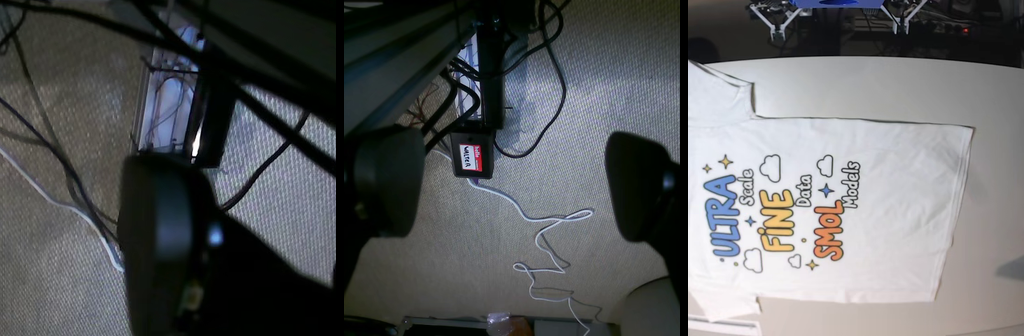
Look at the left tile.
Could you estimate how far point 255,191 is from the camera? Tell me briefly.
It's 782 millimetres away.
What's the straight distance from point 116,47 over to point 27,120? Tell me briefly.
165 millimetres
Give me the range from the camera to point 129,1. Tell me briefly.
It's about 498 millimetres away.
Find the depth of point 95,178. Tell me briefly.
I'd say 706 millimetres.
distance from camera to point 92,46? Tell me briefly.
Close to 608 millimetres.
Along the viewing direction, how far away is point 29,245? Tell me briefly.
About 731 millimetres from the camera.
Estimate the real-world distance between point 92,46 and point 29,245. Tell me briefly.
Close to 352 millimetres.
